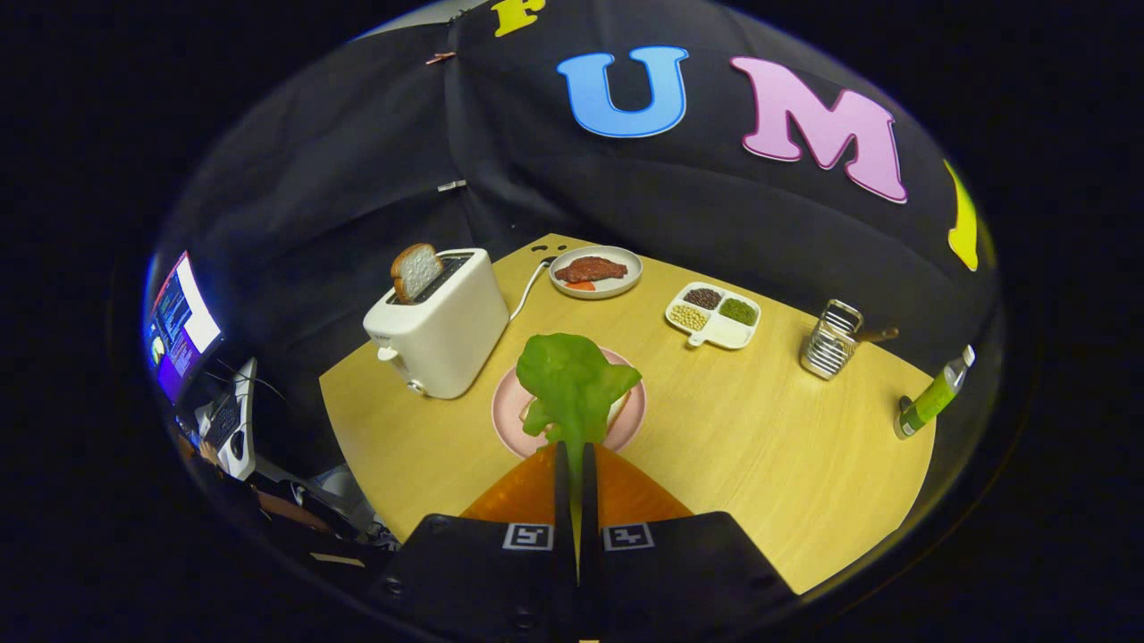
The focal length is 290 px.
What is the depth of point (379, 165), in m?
0.607
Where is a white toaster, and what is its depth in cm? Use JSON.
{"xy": [434, 333], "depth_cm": 35.0}
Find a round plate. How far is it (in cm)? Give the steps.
Position in the image: (609, 287)
Opposite edges: (549, 272), (641, 272)
Apparent span = 641 - 549 = 92 px
Physical span: about 20.4 cm
Distance = focal length * physical span / apparent span = 290 * 20.4 / 92 = 64.3 cm
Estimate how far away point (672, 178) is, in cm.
52.4
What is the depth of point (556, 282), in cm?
59.5
